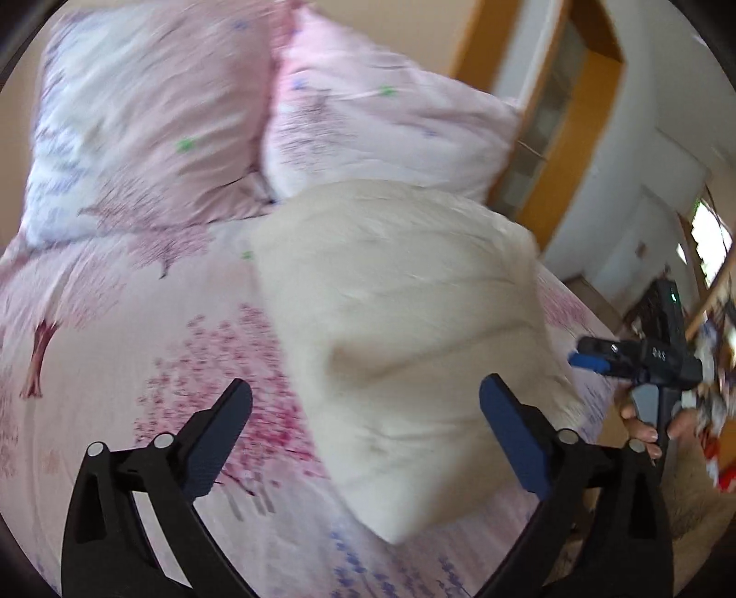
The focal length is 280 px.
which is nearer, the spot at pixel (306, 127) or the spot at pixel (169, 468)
the spot at pixel (169, 468)
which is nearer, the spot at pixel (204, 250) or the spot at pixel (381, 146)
the spot at pixel (204, 250)
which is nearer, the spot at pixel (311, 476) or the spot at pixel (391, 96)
the spot at pixel (311, 476)
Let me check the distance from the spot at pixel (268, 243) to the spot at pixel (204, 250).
about 130 millimeters
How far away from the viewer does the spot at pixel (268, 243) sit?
about 235 millimeters
